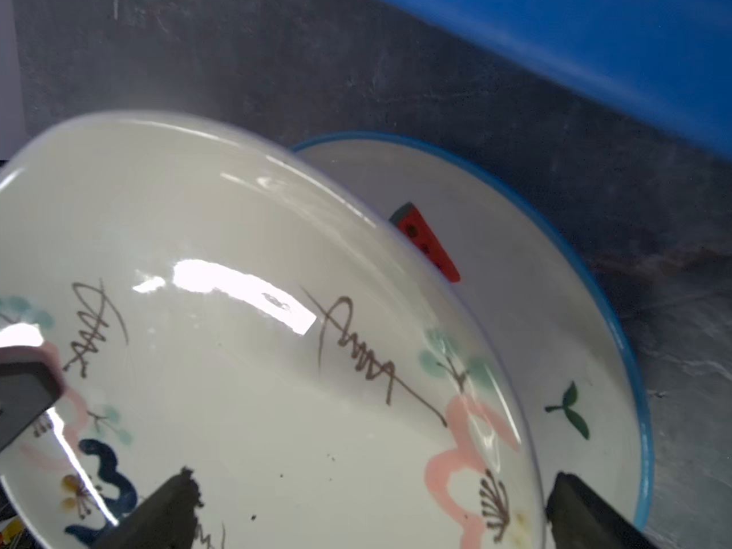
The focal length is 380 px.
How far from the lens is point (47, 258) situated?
129 millimetres

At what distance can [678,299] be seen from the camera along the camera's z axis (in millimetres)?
125

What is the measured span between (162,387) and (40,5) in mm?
353

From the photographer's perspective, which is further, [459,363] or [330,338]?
[330,338]

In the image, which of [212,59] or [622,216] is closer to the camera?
[622,216]

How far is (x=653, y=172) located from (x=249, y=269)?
0.127m

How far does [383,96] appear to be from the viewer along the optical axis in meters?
0.166

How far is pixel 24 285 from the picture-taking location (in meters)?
0.135

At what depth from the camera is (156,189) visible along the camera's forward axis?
0.102m

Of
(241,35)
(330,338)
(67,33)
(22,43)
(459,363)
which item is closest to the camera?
(459,363)

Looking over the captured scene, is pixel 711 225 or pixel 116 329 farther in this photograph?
pixel 116 329

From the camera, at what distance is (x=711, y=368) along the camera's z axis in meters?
0.125

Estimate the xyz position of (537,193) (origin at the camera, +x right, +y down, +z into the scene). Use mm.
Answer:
(63, -28, 141)

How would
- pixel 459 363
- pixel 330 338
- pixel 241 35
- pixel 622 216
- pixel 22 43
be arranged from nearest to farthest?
pixel 459 363
pixel 330 338
pixel 622 216
pixel 241 35
pixel 22 43

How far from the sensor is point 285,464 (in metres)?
0.131

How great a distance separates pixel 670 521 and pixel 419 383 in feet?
0.423

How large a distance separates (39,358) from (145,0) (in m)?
0.211

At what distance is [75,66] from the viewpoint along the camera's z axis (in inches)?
12.14

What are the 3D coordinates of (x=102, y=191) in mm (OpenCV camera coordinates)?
(-74, -22, 109)

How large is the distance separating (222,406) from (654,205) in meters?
0.156

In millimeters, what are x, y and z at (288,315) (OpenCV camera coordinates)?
(-22, 11, 108)

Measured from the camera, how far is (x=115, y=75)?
0.919 feet
